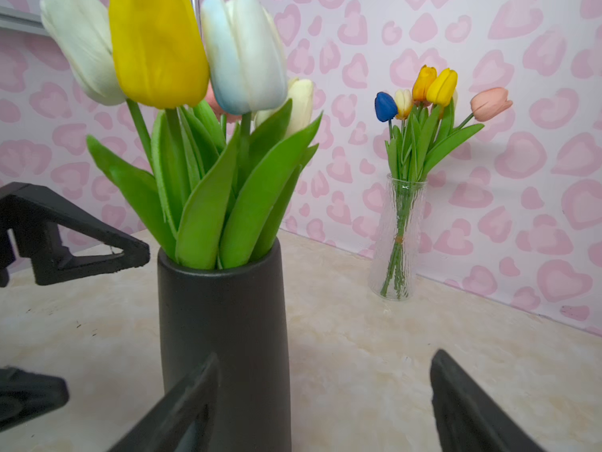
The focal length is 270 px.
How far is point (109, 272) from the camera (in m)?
0.193
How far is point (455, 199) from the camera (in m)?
0.516
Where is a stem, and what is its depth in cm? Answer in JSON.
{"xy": [143, 126], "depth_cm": 14.1}
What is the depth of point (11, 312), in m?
0.388
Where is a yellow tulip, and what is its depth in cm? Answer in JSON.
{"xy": [159, 55], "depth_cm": 9.8}
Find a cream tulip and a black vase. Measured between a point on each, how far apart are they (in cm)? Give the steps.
Cream tulip: pixel (241, 40), depth ~ 10.4 cm
Black vase: pixel (223, 309), depth ~ 14.2 cm
Gap in the image plane ~ 11.3 cm
Depth gap = 14.2 - 10.4 = 3.8 cm
Straight-line distance = sqrt(gap in the image plane**2 + depth gap**2) = sqrt(11.3**2 + 3.8**2) = 11.9 cm
